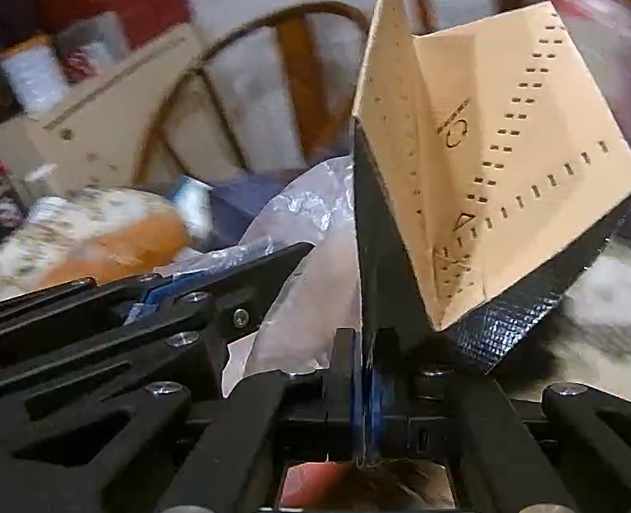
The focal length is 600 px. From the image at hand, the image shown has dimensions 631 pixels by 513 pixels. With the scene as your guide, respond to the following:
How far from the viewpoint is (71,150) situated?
1.342 meters

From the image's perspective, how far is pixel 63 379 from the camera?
0.118 meters

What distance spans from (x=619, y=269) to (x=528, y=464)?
46.1 cm

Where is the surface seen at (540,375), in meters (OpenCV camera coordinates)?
(0.157, 0.087, 0.412)

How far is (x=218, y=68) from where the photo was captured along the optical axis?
1.712m

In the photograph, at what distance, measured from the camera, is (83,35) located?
1.425 meters

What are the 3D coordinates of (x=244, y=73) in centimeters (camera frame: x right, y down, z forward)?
(-21.3, -53.0, 173.9)

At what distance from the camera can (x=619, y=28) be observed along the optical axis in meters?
0.439

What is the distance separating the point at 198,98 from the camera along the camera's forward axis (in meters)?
1.646

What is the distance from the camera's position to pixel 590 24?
443mm

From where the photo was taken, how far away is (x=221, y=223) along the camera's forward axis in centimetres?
47.6

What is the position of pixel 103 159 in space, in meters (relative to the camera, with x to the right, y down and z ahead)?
(-0.518, -0.224, 1.419)

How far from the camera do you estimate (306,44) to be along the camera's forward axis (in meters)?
1.528
